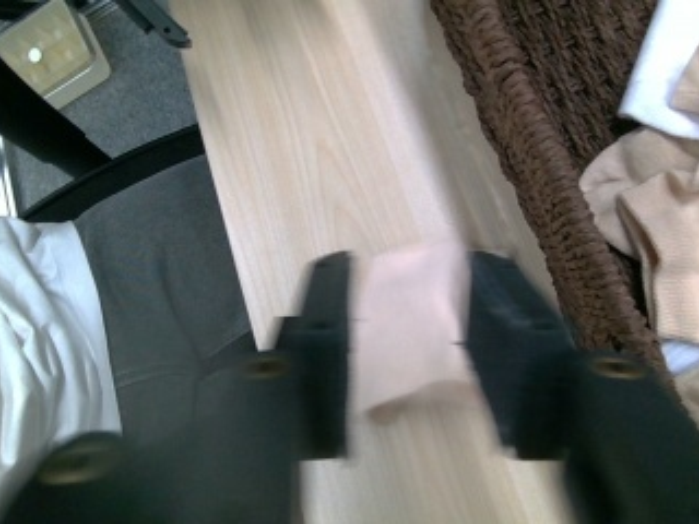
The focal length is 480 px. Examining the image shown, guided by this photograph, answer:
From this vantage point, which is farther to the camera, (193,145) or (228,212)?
(193,145)

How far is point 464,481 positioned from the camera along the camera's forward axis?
22.6cm

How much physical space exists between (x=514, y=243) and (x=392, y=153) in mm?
84

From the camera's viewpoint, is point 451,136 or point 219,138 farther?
point 219,138

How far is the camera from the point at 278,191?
28.6 centimetres

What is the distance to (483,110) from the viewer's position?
0.244 m

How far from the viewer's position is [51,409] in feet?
1.050

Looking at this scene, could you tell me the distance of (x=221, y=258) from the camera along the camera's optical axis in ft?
1.271

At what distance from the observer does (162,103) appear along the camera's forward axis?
1.166 m

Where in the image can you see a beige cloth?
(409,328)

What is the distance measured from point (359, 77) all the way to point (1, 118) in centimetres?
40.0

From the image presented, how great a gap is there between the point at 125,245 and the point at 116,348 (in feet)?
0.276

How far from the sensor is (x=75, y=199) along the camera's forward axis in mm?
550

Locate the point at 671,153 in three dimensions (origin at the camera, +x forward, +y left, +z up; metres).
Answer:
(0.211, -0.148, 0.050)

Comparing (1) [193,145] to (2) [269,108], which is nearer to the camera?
(2) [269,108]

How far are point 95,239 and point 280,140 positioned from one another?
0.209 m

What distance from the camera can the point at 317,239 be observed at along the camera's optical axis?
27.2 centimetres

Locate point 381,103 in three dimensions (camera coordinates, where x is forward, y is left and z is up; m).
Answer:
(0.275, -0.019, 0.092)
